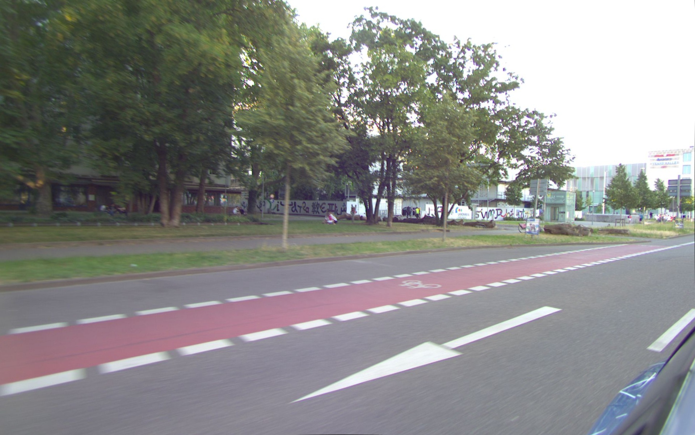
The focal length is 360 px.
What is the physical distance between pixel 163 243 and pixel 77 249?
2675 mm

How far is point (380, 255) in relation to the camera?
12734mm

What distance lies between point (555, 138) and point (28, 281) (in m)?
24.9

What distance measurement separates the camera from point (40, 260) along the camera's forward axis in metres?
8.96

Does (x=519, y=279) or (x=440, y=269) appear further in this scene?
(x=440, y=269)

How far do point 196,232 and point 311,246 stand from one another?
5.25 metres

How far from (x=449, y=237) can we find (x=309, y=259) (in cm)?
1048

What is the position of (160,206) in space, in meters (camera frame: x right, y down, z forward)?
(-8.40, -0.33, 16.51)

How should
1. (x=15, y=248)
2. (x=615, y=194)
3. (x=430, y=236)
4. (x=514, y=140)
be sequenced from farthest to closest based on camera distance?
1. (x=615, y=194)
2. (x=514, y=140)
3. (x=430, y=236)
4. (x=15, y=248)

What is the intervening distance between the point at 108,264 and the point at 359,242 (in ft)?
31.4

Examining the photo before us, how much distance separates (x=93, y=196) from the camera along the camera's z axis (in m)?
41.9

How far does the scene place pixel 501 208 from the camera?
5688 cm

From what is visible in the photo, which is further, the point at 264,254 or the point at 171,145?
the point at 171,145

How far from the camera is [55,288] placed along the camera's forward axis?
22.5 ft

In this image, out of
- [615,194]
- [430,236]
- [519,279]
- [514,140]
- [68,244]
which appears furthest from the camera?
[615,194]

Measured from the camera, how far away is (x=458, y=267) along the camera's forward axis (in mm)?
10106

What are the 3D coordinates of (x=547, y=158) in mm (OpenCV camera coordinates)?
(12830, -3321, 22549)

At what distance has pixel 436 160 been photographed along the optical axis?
1763cm

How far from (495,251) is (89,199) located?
4486cm

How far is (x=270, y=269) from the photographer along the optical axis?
953 cm

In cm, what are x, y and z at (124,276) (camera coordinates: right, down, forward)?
(-481, 134, 792)

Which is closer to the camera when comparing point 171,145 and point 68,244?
point 68,244

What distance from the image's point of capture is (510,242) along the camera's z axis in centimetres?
1780
